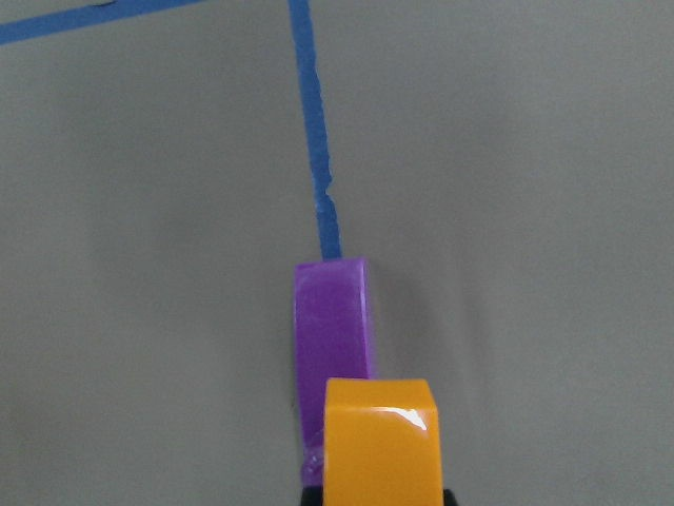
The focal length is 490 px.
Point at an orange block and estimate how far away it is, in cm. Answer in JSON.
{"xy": [382, 432], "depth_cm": 12.9}
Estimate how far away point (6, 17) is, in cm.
24.7
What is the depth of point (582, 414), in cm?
22.0
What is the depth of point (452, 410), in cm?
22.7
